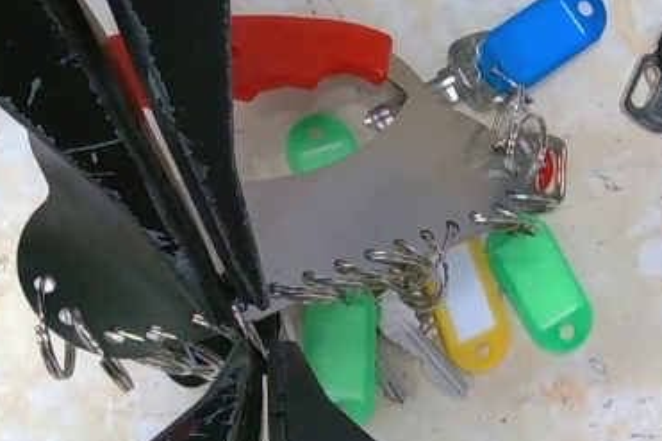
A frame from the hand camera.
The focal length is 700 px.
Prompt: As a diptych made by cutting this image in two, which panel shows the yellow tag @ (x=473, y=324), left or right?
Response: right

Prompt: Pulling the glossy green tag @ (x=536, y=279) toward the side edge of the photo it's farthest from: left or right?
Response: left

